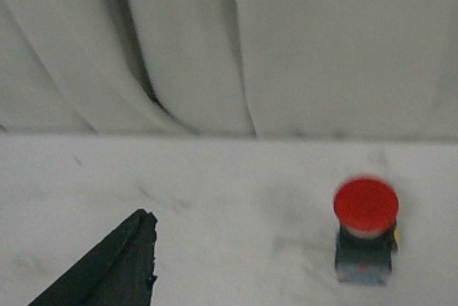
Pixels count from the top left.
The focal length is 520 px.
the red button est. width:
0.04 m
